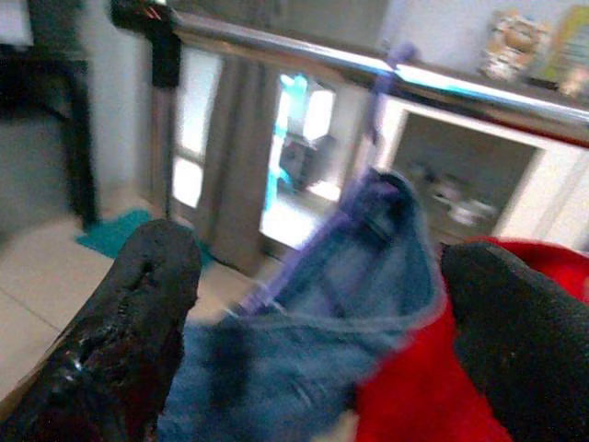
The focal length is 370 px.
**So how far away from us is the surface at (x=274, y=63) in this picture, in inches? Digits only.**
8.5

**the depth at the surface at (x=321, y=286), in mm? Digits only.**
254

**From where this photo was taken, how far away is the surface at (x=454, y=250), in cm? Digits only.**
10.1

